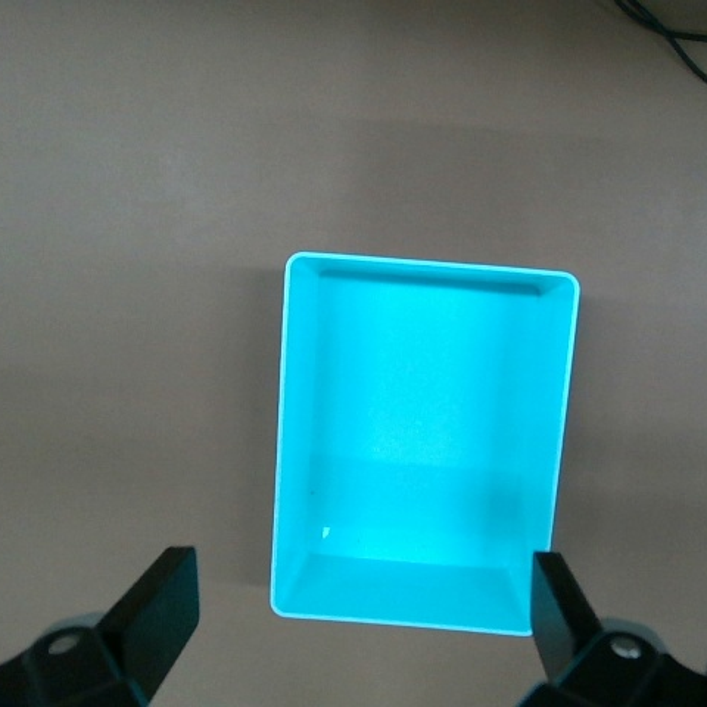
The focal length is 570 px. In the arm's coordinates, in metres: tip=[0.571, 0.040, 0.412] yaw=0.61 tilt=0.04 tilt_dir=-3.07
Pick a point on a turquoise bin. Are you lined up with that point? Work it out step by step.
Turquoise bin: at (424, 374)
Where the gripper would land: (407, 375)
Gap right in the image ≈ 0.019 m
Gap up in the image ≈ 0.000 m
Image right, in the arm's axes = (cos(yaw), sin(yaw)) = (cos(0.61), sin(0.61)) = (0.820, 0.573)
Image up, in the arm's axes = (-sin(yaw), cos(yaw)) = (-0.573, 0.820)
Move = gap right · image right + gap up · image up = 0.019 · (0.820, 0.573) + 0.000 · (-0.573, 0.820) = (0.016, 0.011) m
Goal = tip + move = (0.571, 0.040) + (0.016, 0.011) = (0.587, 0.051) m
Distance to move = √(0.016² + 0.011²) = 0.019 m
Lined up (within 0.02 m)? 0.019 < 0.02, so yes
